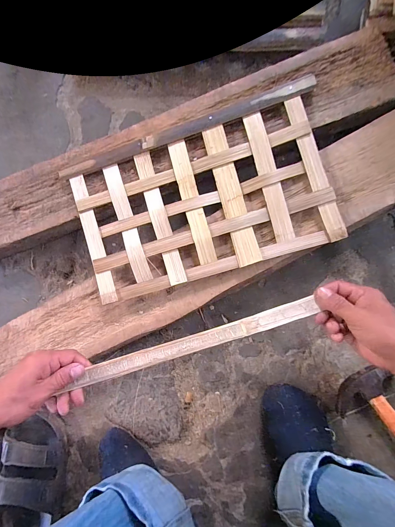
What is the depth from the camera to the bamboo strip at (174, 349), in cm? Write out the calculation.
Edges: (61, 391), (318, 308)
Actual size parallel to the image plane ≈ 34.4 cm
Apparent size = sqrt((318 - 61)^2 + (391 - 308)^2) = 270 px
Focal length ≈ 260 px
Depth = focal length * actual size / apparent size = 260 * 34.4 / 270 = 33.1 cm
